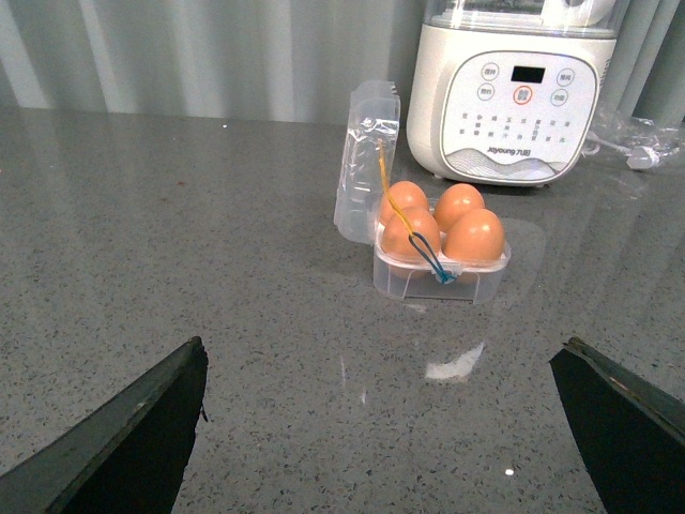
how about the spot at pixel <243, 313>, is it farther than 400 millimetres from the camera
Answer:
no
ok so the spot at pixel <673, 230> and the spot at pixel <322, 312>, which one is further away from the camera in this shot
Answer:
Probably the spot at pixel <673, 230>.
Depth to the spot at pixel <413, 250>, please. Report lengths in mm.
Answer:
Somewhere near 299 millimetres.
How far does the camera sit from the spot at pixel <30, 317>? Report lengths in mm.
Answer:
It's 283 millimetres away.
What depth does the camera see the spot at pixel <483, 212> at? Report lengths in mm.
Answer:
The camera is 307 millimetres from the spot at pixel <483, 212>.
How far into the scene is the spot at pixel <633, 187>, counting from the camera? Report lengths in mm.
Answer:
Around 540 millimetres.
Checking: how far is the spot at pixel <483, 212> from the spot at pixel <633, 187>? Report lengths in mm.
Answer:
approx 361 millimetres
